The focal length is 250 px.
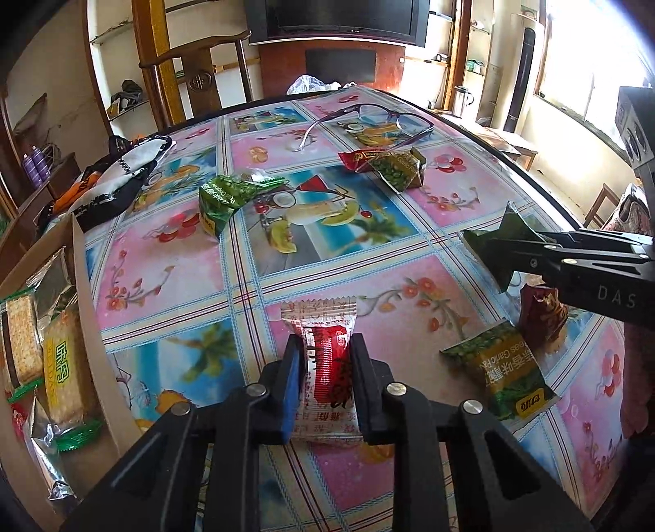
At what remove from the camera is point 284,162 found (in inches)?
10.19

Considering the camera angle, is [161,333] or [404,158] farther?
[404,158]

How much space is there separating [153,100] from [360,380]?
4.826 ft

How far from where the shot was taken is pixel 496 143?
106.6 cm

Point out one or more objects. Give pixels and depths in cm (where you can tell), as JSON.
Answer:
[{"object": "wooden chair", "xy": [196, 74]}, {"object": "green pea packet", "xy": [223, 201], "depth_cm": 17.5}, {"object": "black-and-white cloth pouch", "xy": [118, 180], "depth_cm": 22.2}, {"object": "dark red packet", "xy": [540, 315], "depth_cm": 10.6}, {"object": "flowered tablecloth", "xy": [172, 266], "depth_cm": 17.0}, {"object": "green garlic-pea packet", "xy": [397, 168], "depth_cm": 21.6}]

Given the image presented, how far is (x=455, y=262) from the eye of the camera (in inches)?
6.69

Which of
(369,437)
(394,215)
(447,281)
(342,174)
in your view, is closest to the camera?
(369,437)

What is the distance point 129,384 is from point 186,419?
0.334ft

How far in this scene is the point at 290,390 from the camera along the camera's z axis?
8.2 cm

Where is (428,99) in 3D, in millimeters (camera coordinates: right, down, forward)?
(874, -1502, 1634)

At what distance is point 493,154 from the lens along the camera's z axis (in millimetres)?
284

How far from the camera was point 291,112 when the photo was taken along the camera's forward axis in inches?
15.27

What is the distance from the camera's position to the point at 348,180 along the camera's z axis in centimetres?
23.3

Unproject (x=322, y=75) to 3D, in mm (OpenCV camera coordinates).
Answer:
(-22, -1259, 1218)

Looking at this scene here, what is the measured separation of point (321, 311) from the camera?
0.405ft

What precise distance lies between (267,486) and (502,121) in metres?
2.97

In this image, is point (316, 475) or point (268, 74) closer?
point (316, 475)

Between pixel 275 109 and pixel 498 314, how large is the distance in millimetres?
489
